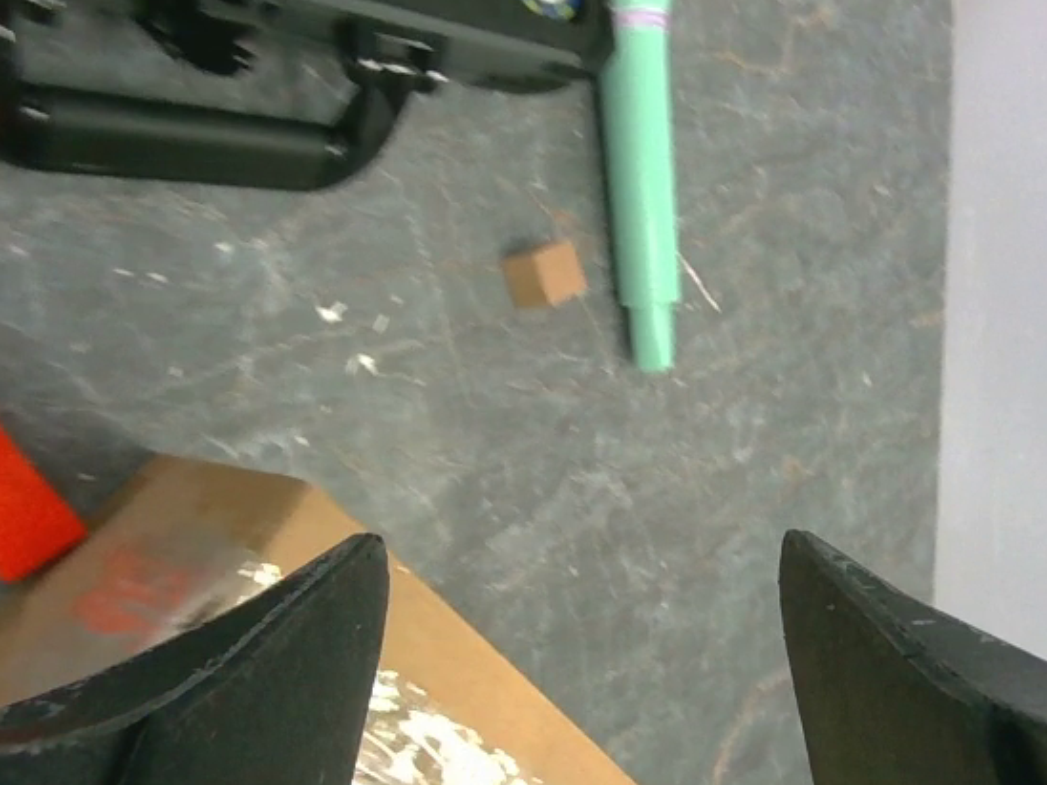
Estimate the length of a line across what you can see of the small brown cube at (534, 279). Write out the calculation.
True span: about 3.5 cm
Edge pixels: (508, 289), (579, 265)
Apparent span = sqrt((579 - 508)^2 + (289 - 265)^2) = 75 px
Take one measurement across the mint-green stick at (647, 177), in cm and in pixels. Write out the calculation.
True span: about 3.3 cm
Edge pixels: (609, 179), (673, 177)
Apparent span = sqrt((673 - 609)^2 + (179 - 177)^2) = 64 px
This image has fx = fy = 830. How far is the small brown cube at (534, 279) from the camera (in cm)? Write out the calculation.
Distance = focal length * true span / apparent span = 830 * 3.5 / 75 = 38.7 cm
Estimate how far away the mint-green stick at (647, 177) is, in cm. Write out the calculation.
Distance = focal length * true span / apparent span = 830 * 3.3 / 64 = 42.8 cm
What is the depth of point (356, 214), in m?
0.33
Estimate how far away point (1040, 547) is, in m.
0.73
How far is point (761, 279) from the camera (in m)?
0.54
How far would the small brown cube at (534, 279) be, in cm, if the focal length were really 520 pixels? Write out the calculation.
Distance = focal length * true span / apparent span = 520 * 3.5 / 75 = 24.3 cm
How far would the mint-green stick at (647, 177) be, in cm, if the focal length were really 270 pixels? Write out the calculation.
Distance = focal length * true span / apparent span = 270 * 3.3 / 64 = 13.9 cm
